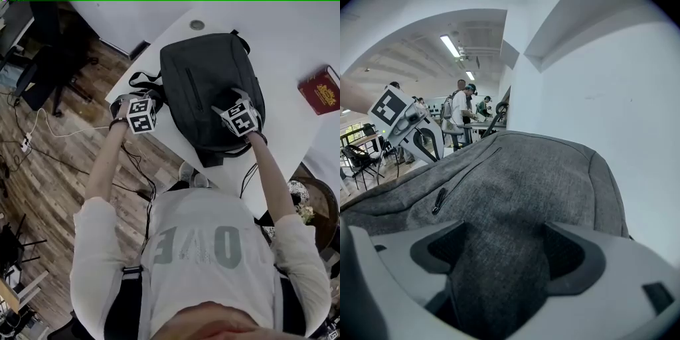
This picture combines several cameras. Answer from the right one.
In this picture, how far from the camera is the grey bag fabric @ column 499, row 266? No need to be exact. 7 centimetres
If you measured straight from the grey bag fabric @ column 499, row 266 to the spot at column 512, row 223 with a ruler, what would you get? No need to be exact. 4 centimetres
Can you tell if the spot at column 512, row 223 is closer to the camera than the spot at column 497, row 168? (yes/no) yes
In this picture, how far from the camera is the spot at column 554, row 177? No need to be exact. 12 centimetres
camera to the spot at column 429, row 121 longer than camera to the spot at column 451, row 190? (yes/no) yes
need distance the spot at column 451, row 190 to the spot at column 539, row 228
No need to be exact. 12 centimetres
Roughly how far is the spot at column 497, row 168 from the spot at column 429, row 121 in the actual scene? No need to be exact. 20 centimetres
